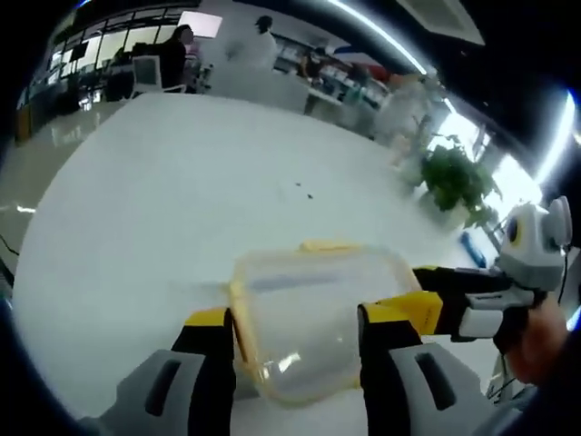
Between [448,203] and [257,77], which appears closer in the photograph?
[448,203]

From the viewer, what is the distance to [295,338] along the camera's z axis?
0.150m

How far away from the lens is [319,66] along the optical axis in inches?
120.18

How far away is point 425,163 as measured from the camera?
0.564m

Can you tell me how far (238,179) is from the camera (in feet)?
0.965

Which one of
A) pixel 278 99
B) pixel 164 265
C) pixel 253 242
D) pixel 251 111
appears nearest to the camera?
pixel 164 265

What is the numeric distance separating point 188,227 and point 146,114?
0.440 m

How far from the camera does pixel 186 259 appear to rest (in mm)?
174

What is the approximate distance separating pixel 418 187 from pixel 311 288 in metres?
0.798

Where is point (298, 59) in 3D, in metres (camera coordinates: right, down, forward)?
(0.044, -3.257, 2.957)

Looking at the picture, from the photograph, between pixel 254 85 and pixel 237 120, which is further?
pixel 254 85

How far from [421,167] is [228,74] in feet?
2.747

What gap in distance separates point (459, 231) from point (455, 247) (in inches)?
9.71

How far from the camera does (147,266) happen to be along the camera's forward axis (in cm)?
14.7

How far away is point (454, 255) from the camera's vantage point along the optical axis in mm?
433

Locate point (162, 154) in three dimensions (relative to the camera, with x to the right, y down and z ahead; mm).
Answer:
(-235, -112, 267)

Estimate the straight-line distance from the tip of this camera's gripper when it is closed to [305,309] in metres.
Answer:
0.065

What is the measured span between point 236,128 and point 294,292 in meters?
0.422

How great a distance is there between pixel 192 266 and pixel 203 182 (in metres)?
0.140

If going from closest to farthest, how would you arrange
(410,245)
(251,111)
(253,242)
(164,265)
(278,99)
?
(164,265) → (253,242) → (410,245) → (251,111) → (278,99)

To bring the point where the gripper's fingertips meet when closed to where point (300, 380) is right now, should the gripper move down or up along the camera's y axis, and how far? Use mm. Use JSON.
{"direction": "down", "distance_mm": 89}

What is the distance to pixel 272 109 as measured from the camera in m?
0.703

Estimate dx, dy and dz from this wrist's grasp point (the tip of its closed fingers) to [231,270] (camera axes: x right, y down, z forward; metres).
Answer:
(-0.064, 0.003, 0.063)

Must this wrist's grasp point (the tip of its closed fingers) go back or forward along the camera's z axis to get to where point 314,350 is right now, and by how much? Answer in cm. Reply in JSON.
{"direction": "forward", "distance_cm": 2.2}

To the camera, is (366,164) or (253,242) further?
(366,164)

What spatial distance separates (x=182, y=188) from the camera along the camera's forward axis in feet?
0.773

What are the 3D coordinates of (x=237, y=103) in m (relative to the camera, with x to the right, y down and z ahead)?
(-0.225, -0.443, 0.620)
